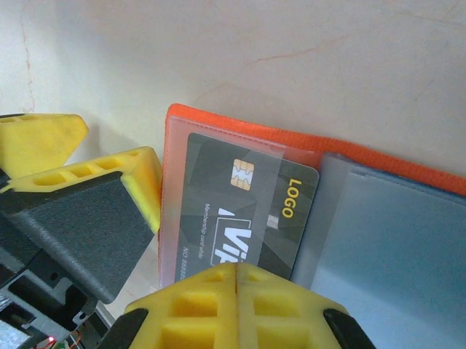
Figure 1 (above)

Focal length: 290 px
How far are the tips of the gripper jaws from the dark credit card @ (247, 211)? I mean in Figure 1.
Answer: 0.9 in
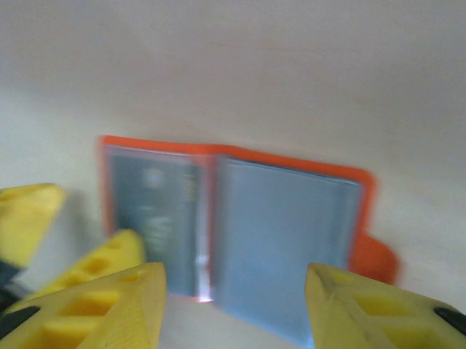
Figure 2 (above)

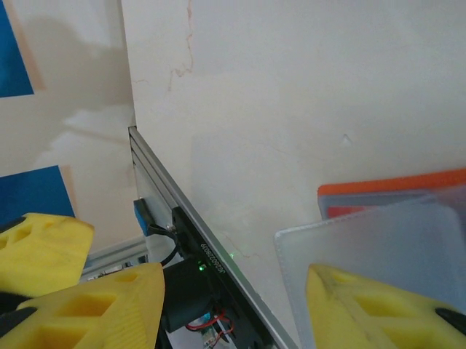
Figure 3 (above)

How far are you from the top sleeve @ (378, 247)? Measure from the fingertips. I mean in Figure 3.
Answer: 2.8 in
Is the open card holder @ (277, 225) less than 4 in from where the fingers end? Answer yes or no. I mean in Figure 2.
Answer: Yes
